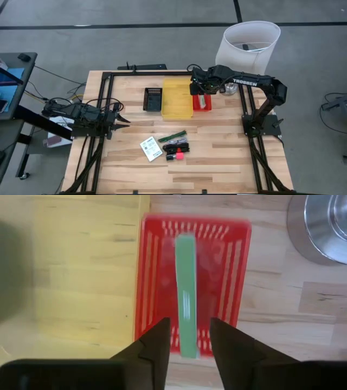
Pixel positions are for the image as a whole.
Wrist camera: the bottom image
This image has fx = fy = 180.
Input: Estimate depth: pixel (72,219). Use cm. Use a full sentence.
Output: From where the picture was taken, pixel (72,219) is about 24.7cm away.
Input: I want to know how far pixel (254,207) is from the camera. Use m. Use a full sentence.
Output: Looking through the camera, pixel (254,207) is about 0.228m away.
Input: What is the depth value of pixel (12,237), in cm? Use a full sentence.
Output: The z-distance from the camera to pixel (12,237) is 25.6cm.
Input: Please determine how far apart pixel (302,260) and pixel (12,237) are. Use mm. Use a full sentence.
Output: The actual distance between pixel (302,260) and pixel (12,237) is close to 412mm.
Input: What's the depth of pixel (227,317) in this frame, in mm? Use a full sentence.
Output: Along the camera's viewing axis, pixel (227,317) is 207mm out.
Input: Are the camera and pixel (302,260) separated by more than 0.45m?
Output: no
